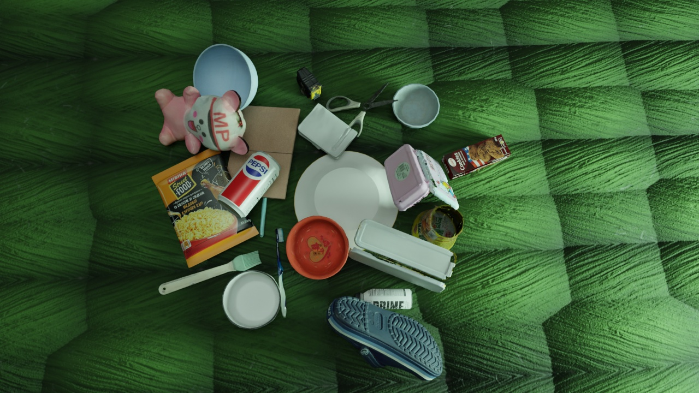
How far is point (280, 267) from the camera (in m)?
1.039
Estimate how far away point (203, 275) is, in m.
1.038
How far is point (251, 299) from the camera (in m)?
0.972
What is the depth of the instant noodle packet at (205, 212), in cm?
106.6
